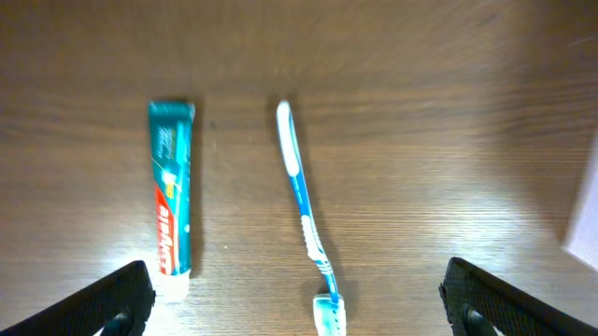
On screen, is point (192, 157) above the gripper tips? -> yes
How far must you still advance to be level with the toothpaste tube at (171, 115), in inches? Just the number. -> 4.9
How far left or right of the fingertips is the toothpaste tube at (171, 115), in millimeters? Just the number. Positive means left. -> +85
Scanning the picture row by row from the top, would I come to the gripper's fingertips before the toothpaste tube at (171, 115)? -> no
